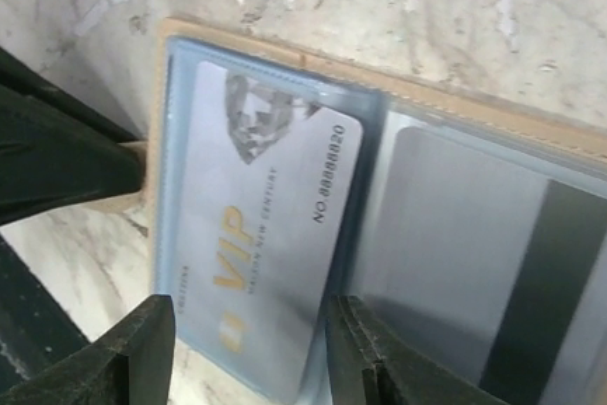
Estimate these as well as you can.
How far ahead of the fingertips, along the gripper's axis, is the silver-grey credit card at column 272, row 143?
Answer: 34 mm.
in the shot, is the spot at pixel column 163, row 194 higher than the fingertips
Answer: Yes.
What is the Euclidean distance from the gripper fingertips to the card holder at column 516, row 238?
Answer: 63 mm.
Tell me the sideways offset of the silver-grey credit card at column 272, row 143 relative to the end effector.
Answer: Right 6 mm.
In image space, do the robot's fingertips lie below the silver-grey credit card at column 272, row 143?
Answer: Yes.
